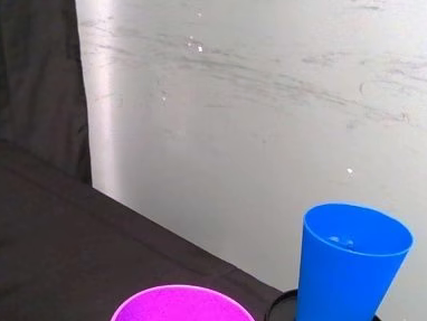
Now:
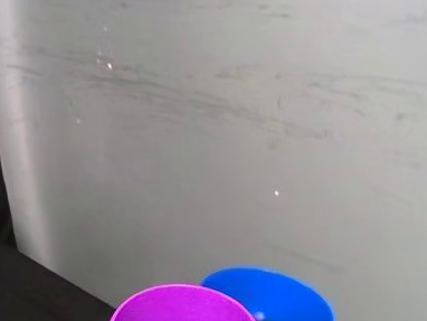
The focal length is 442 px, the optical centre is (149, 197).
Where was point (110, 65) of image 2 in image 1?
[200, 48]
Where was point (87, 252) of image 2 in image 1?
[158, 221]
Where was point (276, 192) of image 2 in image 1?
[350, 170]
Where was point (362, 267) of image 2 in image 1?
out of view
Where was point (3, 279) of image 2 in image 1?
[111, 222]
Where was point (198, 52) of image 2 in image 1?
[287, 38]
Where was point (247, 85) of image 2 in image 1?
[332, 70]
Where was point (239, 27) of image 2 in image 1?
[329, 17]
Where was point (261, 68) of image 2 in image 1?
[346, 55]
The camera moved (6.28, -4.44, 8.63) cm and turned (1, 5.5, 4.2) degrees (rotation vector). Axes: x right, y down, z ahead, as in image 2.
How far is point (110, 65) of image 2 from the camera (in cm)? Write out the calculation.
Match in image 1: (200, 48)
Lens distortion: small
Corrected for the turn = (200, 48) rotated by (-1, -5.5, -4.2) degrees = (147, 56)
Shift in x = 147 - 110 = 37 px
Pixels from centre = 147 - 149 = -2 px
Depth = (focal length * move right - pixels from centre * move ahead) / shift = (442 * 6.28 - (-2) * 8.63) / 37 = (2775.76 - (-17.26)) / 37 = 2793.02 / 37 = 75.5 cm
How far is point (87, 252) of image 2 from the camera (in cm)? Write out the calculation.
Match in image 1: (158, 221)
Lens distortion: small
Corrected for the turn = (158, 221) rotated by (-1, -5.5, -4.2) degrees = (118, 230)
Shift in x = 118 - 87 = 31 px
Pixels from centre = 118 - 149 = -31 px
Depth = (focal length * move right - pixels from centre * move ahead) / shift = (442 * 6.28 - (-31) * 8.63) / 31 = (2775.76 - (-267.53)) / 31 = 3043.29 / 31 = 98.2 cm
